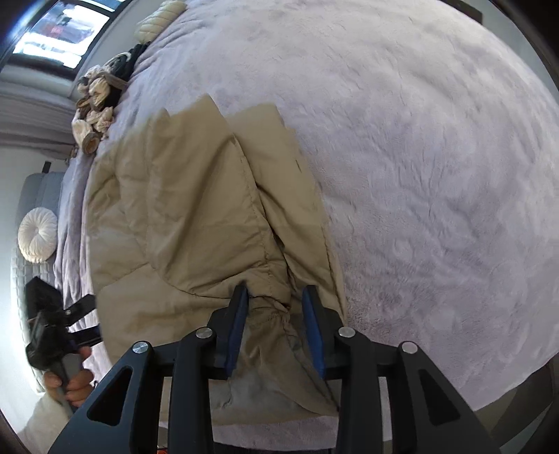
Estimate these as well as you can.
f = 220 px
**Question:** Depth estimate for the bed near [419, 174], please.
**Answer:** It's 13 cm away.

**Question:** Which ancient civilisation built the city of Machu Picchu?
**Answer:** The Inca built Machu Picchu in the 15th century.

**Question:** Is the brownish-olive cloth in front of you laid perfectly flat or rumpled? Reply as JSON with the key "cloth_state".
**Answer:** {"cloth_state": "rumpled"}

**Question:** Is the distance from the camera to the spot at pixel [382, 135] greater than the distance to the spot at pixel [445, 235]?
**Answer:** yes

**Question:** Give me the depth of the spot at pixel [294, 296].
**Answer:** About 14 cm from the camera.

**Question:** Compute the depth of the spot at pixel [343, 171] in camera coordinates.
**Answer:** Roughly 16 cm from the viewpoint.

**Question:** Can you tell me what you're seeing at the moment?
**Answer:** I see a rumpled brownish-olive cloth on a bed with a pale grey cover, with my black gripper fingers at the bottom edge and a hand holding another black device on the left.

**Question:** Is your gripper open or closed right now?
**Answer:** Open, at least partly.

